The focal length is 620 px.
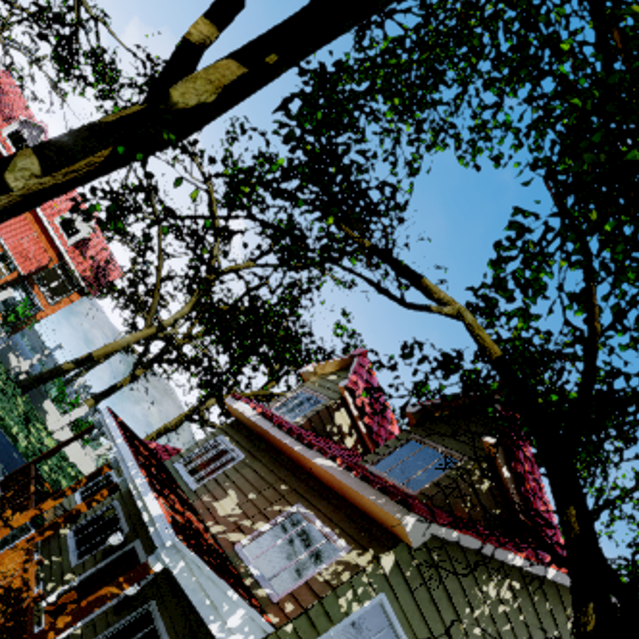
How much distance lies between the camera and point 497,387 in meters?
7.24

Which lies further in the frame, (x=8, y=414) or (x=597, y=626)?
(x=8, y=414)

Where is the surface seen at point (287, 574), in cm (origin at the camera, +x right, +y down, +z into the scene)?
(-49, 394, 895)

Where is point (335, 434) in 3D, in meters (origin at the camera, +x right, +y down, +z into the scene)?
(0.35, 2.74, 14.19)

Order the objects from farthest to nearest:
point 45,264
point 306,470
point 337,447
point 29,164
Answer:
point 45,264 → point 337,447 → point 306,470 → point 29,164

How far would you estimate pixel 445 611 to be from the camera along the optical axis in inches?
355

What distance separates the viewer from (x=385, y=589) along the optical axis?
8.53 metres

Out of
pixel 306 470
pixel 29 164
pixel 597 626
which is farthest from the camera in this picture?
pixel 306 470

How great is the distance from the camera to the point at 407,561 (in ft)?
28.3

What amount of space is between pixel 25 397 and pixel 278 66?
24.1 meters

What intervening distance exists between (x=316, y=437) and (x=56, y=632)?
728cm

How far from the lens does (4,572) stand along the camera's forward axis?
28.7 feet

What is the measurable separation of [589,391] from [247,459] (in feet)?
29.6

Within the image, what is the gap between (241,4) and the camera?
922 cm

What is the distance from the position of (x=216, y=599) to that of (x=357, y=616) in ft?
7.21

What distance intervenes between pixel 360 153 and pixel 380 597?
594 cm

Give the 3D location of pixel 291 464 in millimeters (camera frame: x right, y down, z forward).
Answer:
(-582, 2981, 12112)

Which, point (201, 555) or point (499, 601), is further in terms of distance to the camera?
point (499, 601)

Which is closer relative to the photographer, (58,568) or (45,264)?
(58,568)

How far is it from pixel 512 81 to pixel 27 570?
41.2 feet

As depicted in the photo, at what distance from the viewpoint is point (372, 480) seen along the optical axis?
30.8 ft

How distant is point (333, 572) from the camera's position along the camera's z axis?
27.9ft

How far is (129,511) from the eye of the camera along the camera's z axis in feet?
43.4
